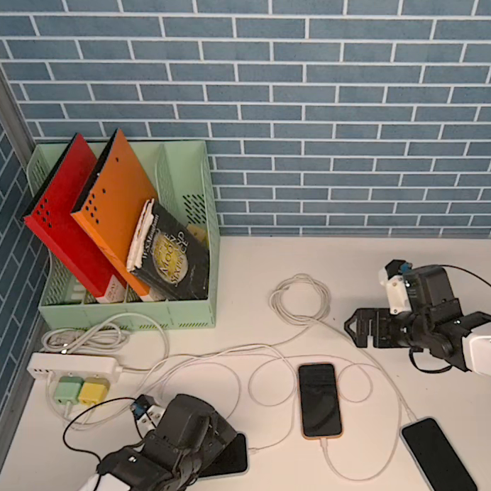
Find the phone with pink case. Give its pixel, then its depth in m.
(318, 387), 0.966 m
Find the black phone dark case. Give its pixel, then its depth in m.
(428, 446), 0.907 m
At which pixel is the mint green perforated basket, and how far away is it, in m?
(177, 175), 1.074 m
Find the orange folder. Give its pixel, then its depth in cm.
(106, 208), 88.9 cm
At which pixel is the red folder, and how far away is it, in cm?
(50, 214), 87.5 cm
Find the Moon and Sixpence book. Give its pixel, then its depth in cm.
(167, 257), 99.5 cm
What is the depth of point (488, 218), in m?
1.237
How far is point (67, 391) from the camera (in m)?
0.953
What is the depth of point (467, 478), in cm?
86.9
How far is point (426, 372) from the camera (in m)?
0.830
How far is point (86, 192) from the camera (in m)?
0.873
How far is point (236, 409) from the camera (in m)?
0.956
